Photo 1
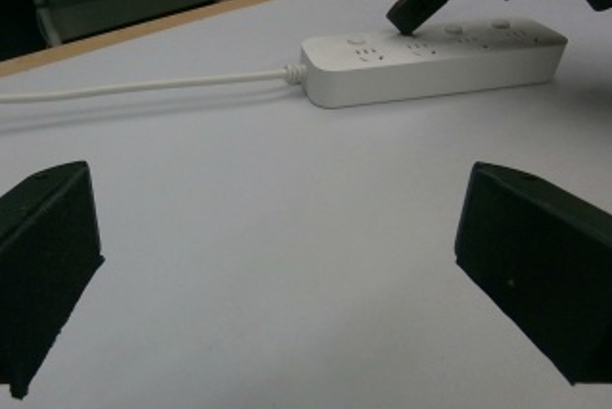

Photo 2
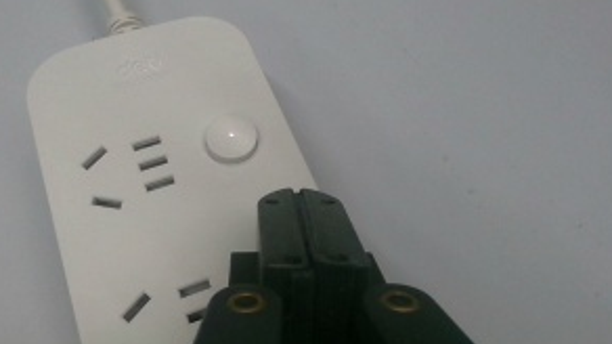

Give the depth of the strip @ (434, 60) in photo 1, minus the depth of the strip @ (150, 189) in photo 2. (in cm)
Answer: 19.4
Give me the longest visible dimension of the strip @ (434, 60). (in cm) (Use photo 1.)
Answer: 20.1
